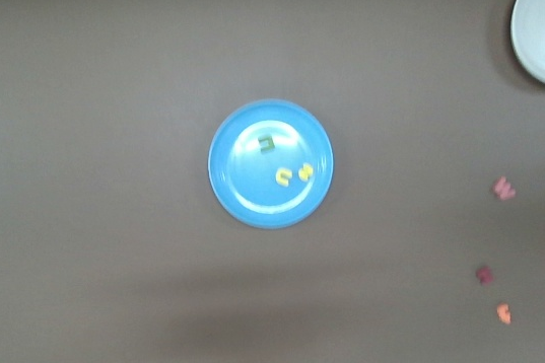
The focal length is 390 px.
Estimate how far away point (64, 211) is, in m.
0.660
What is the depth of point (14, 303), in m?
0.687
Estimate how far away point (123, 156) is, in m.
0.646
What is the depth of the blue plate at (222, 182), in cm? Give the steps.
Actual span: about 20.0 cm
Opposite edges: (270, 100), (270, 228)
Span in the image = 228 - 100 = 128 px
Depth = focal length * actual span / span in the image = 390 * 20.0 / 128 = 60.9 cm
